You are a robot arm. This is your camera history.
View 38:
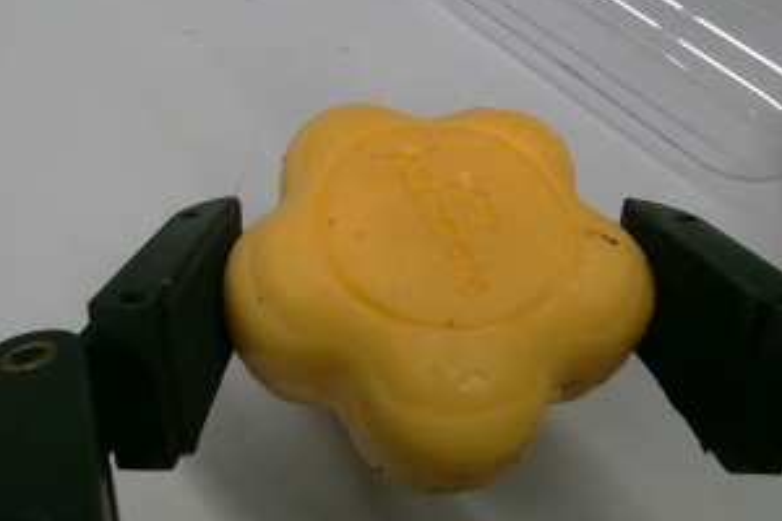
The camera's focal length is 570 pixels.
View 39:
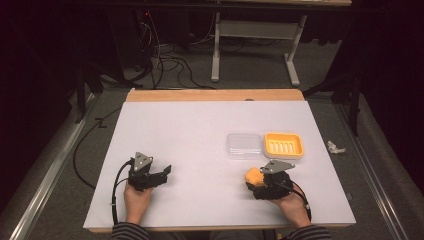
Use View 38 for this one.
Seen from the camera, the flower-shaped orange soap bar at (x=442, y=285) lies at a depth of 0.069 m.
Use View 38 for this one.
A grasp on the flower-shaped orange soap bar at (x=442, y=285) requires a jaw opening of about 0.054 m.
